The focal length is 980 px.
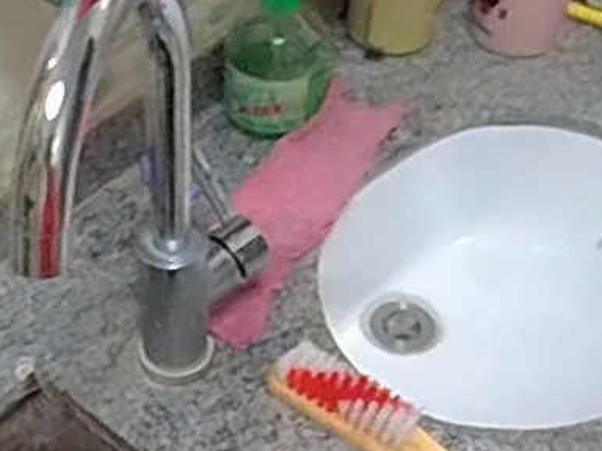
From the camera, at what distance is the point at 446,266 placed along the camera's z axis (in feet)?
3.111

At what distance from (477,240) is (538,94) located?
0.460ft

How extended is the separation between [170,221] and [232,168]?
0.888 feet

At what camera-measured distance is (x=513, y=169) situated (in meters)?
0.935

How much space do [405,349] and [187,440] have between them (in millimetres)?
356

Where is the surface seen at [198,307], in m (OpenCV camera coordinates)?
(-0.066, 0.053, 0.627)

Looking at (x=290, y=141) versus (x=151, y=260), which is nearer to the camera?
(x=151, y=260)

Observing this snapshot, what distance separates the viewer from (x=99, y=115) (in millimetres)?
760

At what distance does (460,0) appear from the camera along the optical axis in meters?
1.048

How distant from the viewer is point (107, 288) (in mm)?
722

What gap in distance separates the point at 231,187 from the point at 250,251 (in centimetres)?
18.2

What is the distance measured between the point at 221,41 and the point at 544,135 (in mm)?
307

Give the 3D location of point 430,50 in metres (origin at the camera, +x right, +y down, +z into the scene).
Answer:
(0.120, -0.164, 0.976)

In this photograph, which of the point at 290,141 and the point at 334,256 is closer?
the point at 290,141

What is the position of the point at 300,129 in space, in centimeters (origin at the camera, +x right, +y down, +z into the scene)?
(-0.2, -8.3, 87.8)

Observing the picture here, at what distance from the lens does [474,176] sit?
0.941 meters

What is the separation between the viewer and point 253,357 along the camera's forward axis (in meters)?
0.685

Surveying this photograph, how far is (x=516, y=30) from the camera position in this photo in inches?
37.80

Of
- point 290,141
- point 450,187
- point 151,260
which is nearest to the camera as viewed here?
point 151,260

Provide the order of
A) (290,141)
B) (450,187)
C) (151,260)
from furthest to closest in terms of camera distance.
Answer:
(450,187) → (290,141) → (151,260)

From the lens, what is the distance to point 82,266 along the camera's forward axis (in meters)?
0.740

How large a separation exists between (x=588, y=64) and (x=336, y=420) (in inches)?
19.44
